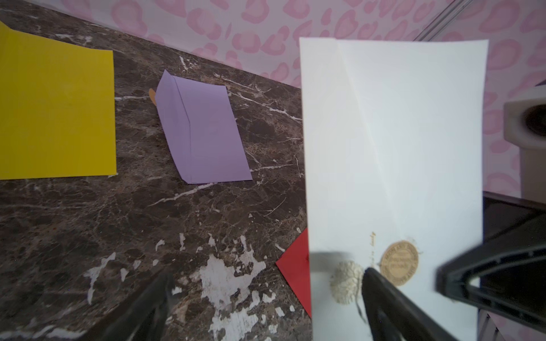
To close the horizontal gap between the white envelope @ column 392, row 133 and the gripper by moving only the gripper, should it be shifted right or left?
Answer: right
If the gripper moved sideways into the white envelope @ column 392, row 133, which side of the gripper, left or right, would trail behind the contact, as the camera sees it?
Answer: left
